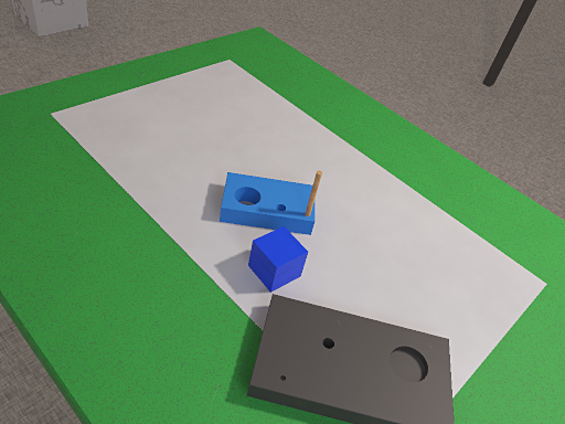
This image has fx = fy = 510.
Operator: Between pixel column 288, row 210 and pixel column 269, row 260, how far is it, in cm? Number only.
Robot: 8.9
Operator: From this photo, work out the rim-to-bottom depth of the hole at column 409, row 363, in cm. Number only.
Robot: 0.7
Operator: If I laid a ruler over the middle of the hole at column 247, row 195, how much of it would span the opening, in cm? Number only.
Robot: 2.9
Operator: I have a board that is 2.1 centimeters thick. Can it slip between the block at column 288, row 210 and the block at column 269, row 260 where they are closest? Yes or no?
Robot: Yes
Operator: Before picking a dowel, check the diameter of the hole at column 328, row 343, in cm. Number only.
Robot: 1.0
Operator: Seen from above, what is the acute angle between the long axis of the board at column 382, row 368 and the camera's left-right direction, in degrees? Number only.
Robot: 11
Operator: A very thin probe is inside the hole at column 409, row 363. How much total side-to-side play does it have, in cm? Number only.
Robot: 3.4
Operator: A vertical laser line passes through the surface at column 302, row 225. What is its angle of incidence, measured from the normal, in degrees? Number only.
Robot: 89
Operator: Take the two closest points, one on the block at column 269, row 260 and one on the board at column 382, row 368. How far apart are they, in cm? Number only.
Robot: 1.5
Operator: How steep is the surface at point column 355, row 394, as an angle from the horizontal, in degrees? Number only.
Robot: 0
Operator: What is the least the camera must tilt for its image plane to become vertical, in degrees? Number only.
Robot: 44
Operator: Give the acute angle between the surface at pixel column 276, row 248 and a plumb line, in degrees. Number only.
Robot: 90
